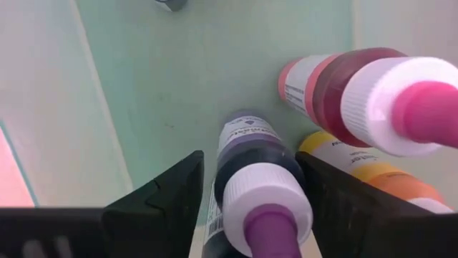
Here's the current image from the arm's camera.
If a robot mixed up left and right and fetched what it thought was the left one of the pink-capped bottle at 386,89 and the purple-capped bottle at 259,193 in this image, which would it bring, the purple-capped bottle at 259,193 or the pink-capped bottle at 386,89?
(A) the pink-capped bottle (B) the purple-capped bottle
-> A
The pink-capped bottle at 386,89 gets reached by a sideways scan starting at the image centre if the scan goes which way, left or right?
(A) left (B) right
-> B
